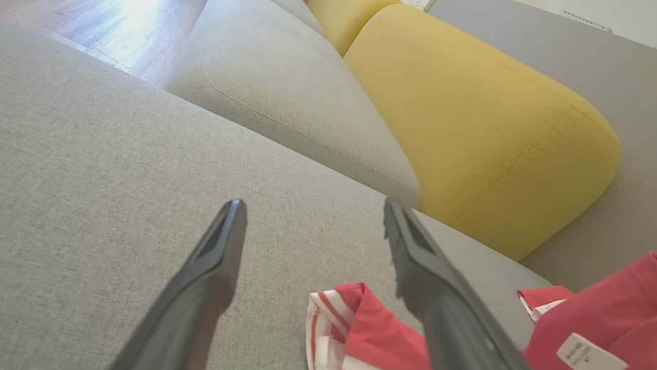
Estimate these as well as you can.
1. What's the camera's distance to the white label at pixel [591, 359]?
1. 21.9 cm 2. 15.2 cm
1
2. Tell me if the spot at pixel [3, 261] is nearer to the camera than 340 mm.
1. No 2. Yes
2
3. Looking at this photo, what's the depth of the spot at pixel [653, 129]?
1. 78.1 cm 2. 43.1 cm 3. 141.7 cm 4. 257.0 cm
1
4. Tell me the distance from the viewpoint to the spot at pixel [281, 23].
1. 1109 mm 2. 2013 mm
1
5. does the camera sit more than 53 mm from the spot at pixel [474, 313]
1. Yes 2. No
1
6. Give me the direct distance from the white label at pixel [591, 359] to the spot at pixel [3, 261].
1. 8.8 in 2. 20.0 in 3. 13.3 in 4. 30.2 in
3
